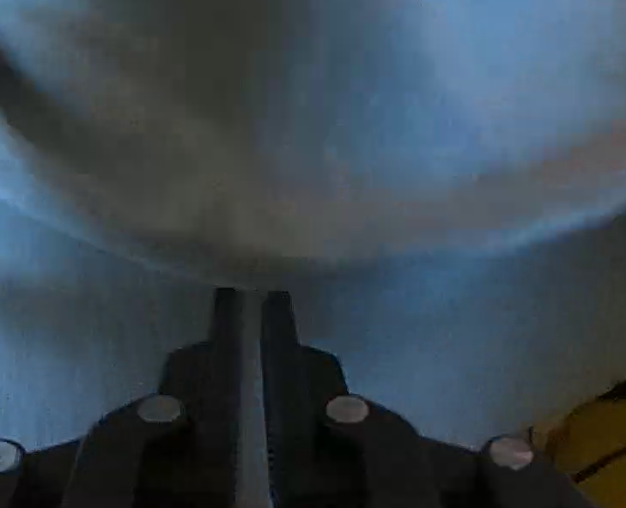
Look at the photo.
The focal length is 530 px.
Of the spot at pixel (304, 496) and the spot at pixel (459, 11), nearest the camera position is the spot at pixel (304, 496).
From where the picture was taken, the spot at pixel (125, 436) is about 7.4 cm away.
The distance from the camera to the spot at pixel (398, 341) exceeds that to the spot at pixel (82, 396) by 2.8 cm.
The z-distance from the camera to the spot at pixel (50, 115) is 13.2 cm.
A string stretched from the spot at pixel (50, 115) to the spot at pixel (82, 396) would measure 7.8 cm.
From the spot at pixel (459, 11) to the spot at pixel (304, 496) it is 18.1 cm.
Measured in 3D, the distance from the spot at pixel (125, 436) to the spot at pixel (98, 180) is 8.1 cm.
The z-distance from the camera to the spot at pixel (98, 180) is 13.2 cm.
